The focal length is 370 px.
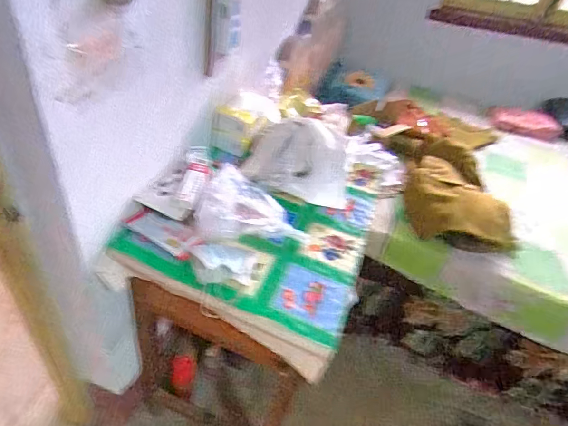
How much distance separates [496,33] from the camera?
157.7 cm

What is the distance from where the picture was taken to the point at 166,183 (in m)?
0.797

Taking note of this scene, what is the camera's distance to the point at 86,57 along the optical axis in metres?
0.515

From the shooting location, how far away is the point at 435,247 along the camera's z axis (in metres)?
1.203

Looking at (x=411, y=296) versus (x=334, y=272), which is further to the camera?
(x=411, y=296)

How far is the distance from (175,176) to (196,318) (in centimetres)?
31.3

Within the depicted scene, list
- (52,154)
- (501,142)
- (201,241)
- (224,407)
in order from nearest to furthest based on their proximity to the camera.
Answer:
(52,154) → (201,241) → (224,407) → (501,142)

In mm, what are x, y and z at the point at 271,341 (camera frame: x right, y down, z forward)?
(-25, 234, 678)

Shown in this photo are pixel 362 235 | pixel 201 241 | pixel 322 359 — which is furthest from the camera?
pixel 362 235

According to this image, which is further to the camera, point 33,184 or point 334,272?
point 334,272

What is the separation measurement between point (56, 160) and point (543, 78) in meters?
1.905

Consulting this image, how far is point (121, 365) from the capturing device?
37.99 inches

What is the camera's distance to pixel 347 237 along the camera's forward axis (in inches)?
33.54

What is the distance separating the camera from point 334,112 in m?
1.502

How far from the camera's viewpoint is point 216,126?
992 mm

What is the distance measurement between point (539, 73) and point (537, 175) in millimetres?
427

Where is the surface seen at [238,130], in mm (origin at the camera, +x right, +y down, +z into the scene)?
(-123, -218, 980)

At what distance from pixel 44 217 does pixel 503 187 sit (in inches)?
66.03

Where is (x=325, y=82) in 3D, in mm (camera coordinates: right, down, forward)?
(204, -665, 1922)

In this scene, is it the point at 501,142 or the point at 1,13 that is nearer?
the point at 1,13

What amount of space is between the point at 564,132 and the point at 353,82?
3.058ft

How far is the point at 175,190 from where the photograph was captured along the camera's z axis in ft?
2.563

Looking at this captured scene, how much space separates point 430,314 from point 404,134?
2.173 ft
